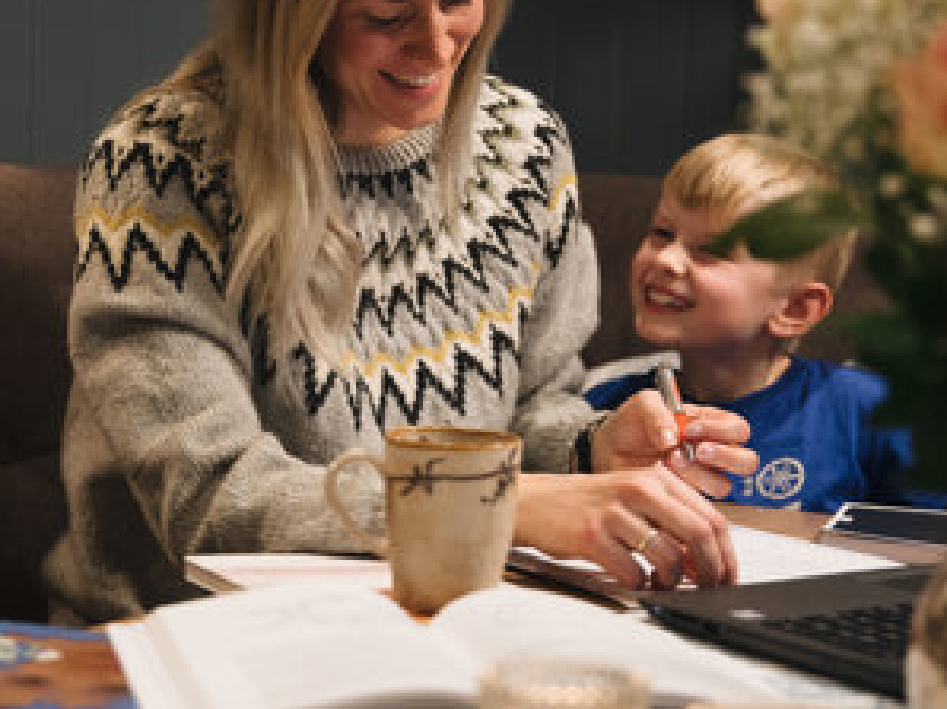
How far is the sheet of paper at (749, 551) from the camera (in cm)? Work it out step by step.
Opposite edges: (510, 561), (902, 566)
Actual size ≈ 27.0 cm
Size in the image = √((902 − 510)² + (566 − 561)²) = 392 px
Focal length ≈ 1620 px
Depth = focal length × actual size ÷ size in the image = 1620 × 27.0 ÷ 392 = 111.6 cm
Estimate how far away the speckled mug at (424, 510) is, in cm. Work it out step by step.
Opposite edges: (325, 495), (517, 495)
Actual size ≈ 11.1 cm
Size in the image = 517 − 325 = 192 px
Depth = focal length × actual size ÷ size in the image = 1620 × 11.1 ÷ 192 = 93.7 cm
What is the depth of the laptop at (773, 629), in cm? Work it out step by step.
Opposite edges: (641, 599), (903, 659)
Actual size ≈ 15.2 cm
Size in the image = √((903 − 641)² + (659 − 599)²) = 269 px
Depth = focal length × actual size ÷ size in the image = 1620 × 15.2 ÷ 269 = 91.5 cm
